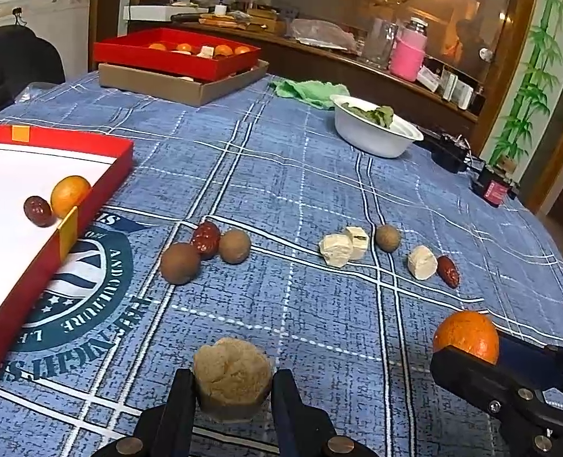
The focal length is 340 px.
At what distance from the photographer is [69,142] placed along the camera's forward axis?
28.3 cm

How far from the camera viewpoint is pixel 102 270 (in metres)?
0.19

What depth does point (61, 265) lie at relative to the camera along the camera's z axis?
0.19m

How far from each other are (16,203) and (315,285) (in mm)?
242

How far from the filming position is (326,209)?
1.051 feet

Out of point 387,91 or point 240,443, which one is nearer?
point 240,443

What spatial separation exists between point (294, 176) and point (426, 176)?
24.3 centimetres

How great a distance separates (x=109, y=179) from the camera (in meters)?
0.25

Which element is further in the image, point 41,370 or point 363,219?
point 363,219

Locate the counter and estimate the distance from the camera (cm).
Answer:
[335, 178], 38.1 cm

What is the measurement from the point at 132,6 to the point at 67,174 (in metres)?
1.08

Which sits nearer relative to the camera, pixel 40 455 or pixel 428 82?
pixel 40 455

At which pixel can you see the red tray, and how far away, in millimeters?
(41,267), 161 millimeters

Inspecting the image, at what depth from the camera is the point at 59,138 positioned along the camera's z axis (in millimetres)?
280

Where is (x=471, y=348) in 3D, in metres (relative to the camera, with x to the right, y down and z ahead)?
(0.086, 0.047, 0.128)

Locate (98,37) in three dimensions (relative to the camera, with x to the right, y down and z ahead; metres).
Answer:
(-0.726, -0.877, 1.162)

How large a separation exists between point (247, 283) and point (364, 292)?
88 mm

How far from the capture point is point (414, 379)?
0.623 ft

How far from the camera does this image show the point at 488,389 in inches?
4.14
